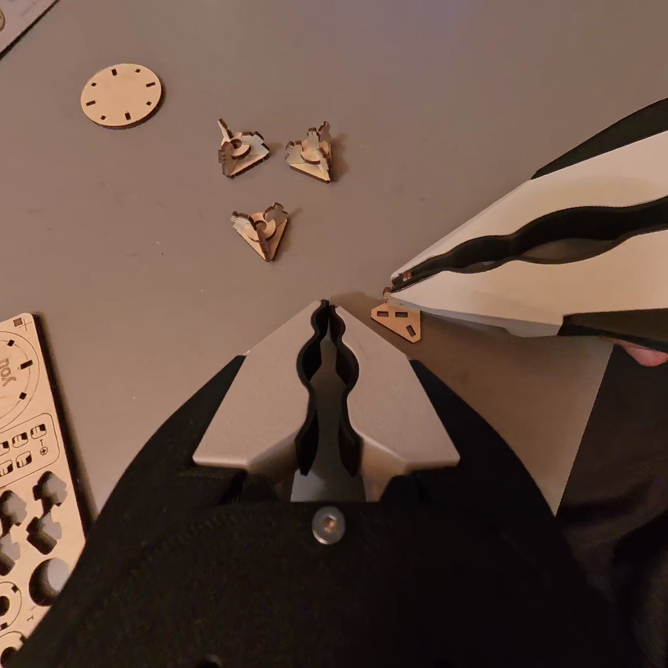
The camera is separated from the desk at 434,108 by 0.186 m.
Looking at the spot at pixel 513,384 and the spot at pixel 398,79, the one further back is the spot at pixel 398,79.
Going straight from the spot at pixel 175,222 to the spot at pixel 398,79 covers 0.177 m.
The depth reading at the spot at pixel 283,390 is 0.083 m.
